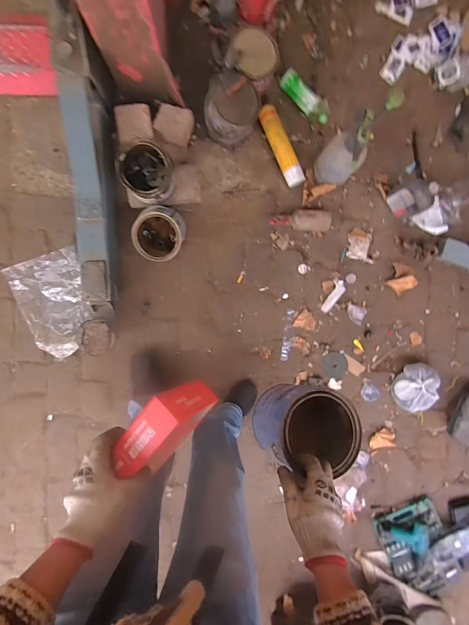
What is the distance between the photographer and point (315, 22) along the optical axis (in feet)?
3.62

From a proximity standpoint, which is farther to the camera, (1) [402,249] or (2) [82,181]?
(1) [402,249]

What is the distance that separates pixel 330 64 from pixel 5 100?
113.6 centimetres

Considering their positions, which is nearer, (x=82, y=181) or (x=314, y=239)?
(x=82, y=181)

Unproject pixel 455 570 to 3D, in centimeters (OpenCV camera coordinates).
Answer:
(90.2, 105.3, 132.6)

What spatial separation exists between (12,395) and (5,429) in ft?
0.42

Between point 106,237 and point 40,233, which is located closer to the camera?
point 106,237

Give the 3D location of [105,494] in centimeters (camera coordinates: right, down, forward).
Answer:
(-17.6, 24.8, 44.2)

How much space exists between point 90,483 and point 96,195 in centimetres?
86.4

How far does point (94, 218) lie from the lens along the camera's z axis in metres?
1.03

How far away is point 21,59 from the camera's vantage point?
41.93 inches

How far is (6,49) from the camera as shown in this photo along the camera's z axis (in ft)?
3.53

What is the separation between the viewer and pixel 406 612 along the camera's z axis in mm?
1225

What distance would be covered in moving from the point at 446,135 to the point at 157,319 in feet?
4.00

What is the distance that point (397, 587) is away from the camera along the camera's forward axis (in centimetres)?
131.0

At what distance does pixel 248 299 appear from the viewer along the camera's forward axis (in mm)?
1224

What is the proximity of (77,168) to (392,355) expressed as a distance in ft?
4.15

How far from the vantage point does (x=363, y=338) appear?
1241mm

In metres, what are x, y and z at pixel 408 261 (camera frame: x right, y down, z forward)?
(0.631, -0.184, 1.179)

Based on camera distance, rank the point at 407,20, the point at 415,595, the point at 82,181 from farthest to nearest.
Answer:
1. the point at 415,595
2. the point at 407,20
3. the point at 82,181

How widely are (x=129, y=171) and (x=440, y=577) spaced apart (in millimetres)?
1956

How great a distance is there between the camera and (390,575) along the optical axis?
130.7cm

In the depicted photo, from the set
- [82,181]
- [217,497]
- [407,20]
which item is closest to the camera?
[217,497]
